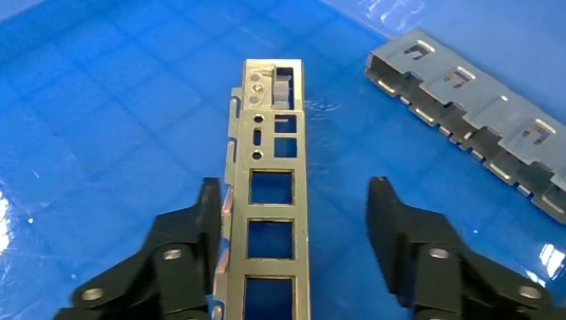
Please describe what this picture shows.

Two slotted metal parts rest on a glossy blue surface, with the dark jaws of a gripper visible near the bottom of the view.

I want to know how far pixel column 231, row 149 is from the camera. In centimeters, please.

Pixel column 231, row 149 sits about 18.1 cm away.

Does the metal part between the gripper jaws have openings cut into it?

Yes, it has several openings cut into it.

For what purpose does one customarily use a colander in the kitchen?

A colander is customarily used to drain water from foods such as pasta or washed vegetables.

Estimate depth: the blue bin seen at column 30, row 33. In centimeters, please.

Looks like 23.6 cm.

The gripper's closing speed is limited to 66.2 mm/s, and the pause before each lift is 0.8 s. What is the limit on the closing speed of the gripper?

The closing speed of the gripper is limited to 66.2 mm/s.

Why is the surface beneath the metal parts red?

It is blue, not red.

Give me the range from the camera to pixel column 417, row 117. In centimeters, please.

Somewhere near 21.2 cm.

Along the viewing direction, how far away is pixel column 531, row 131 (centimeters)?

It's about 18.9 cm away.

